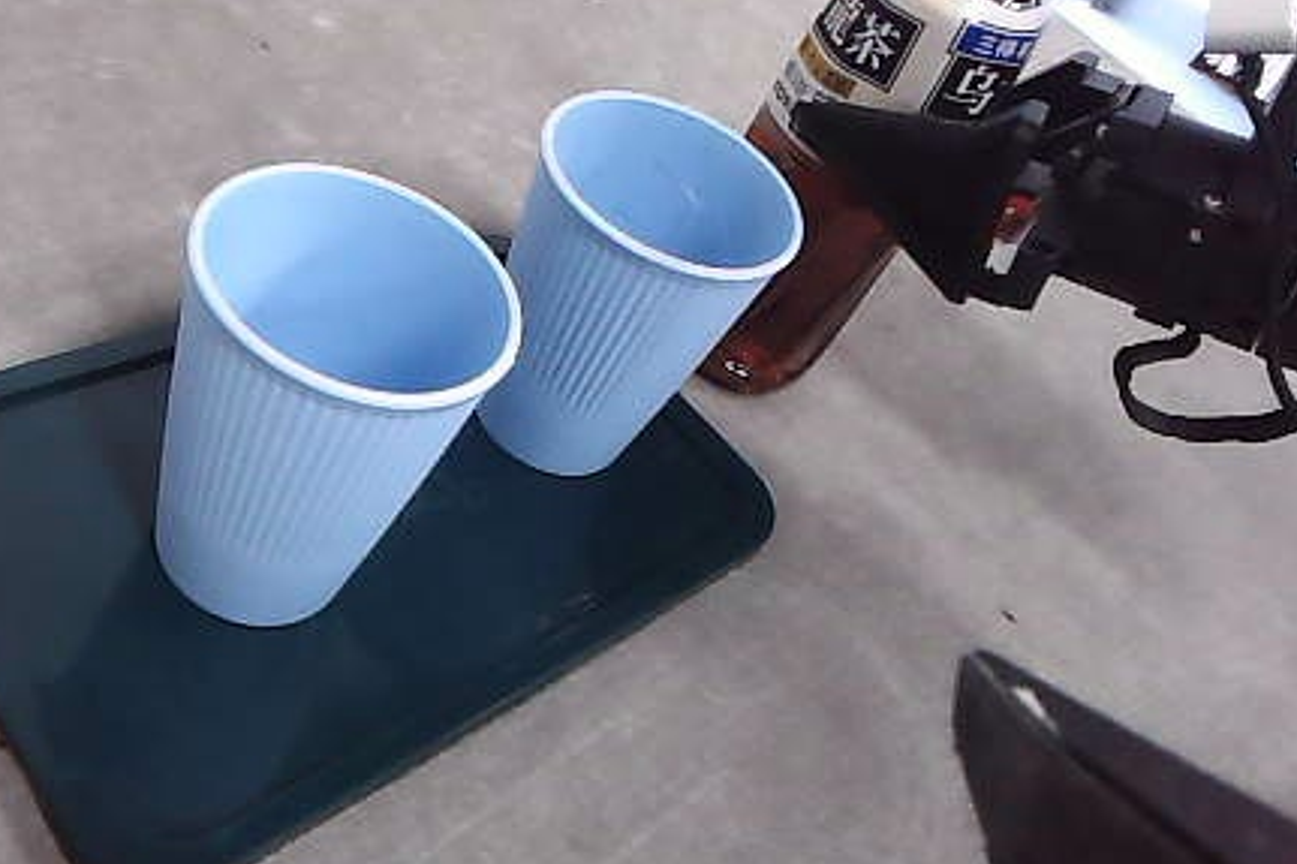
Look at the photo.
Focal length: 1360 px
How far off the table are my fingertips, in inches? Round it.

9 inches.

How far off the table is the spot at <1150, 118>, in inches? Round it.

7 inches.

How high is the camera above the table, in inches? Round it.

13 inches.

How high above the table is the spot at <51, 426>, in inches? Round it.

0 inches.

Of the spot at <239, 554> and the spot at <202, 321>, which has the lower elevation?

The spot at <239, 554>.

